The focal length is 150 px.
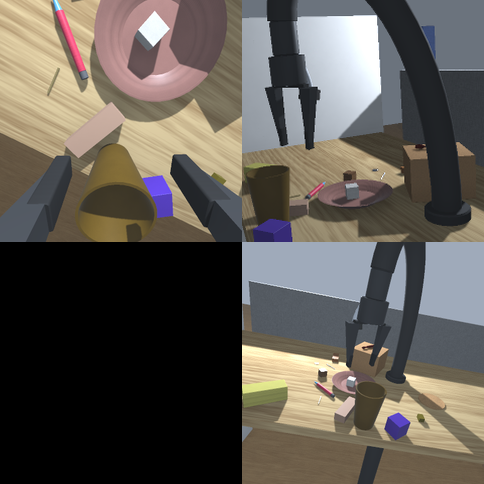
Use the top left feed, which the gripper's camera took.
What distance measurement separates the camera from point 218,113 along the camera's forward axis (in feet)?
0.827

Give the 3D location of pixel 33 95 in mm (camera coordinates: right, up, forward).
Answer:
(-134, 39, 221)

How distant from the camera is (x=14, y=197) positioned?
1127mm

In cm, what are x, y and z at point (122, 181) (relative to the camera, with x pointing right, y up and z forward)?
(0.1, -5.7, 14.1)

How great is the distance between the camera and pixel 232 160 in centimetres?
27.9

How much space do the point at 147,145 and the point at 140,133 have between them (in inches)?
1.01

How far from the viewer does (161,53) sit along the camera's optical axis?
0.216 m

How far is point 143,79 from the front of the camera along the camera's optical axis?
22.0cm

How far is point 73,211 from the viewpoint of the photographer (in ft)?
3.958

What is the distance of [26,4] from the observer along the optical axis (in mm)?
189

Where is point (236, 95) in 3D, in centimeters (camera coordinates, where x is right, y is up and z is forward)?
(18.1, 4.0, 24.6)

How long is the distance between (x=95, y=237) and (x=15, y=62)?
0.817ft

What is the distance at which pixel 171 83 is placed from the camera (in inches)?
8.71

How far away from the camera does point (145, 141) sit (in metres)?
0.256

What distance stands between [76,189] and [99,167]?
1138 millimetres
